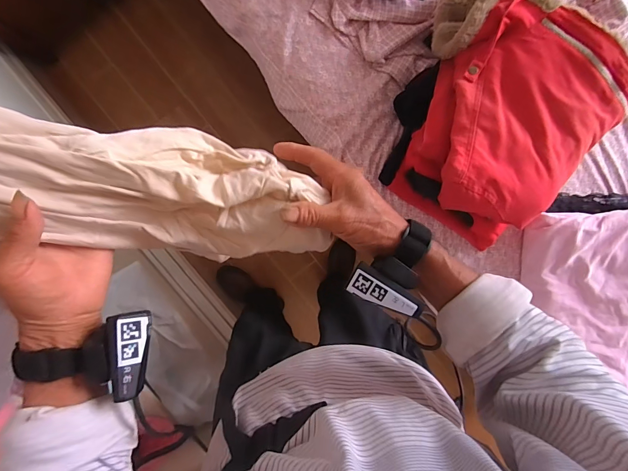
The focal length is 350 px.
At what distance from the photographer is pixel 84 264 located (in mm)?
319

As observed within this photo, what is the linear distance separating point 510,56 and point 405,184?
27.8 cm

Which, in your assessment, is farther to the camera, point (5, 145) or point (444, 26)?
point (444, 26)

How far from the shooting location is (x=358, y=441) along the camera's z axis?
28.4 cm

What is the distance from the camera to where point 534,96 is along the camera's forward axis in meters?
0.53

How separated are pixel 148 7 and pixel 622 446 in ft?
4.82

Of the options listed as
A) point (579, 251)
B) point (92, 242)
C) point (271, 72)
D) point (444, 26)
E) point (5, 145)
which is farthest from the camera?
point (271, 72)

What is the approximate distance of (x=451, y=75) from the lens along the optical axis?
59.8 centimetres

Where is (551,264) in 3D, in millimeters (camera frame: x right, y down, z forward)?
(473, 58, 671)

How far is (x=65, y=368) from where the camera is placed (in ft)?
0.98

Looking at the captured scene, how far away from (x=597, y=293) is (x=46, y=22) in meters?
1.60

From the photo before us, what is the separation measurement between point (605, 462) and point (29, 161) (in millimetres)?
447

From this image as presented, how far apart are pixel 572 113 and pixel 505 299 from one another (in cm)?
41.5

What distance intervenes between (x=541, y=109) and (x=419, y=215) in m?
0.29

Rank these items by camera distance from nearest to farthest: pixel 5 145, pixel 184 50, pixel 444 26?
1. pixel 5 145
2. pixel 444 26
3. pixel 184 50

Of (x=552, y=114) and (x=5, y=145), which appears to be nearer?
(x=5, y=145)

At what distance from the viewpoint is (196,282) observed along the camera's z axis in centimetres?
120.0

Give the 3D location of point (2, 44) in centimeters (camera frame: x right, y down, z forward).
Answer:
(-96.2, -59.5, 112.4)

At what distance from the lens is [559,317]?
2.294 feet

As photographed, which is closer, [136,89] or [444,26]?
[444,26]

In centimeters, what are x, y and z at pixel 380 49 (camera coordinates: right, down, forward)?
(13.1, -36.2, 66.6)

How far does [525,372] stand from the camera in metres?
0.30

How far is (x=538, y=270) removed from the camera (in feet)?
2.26
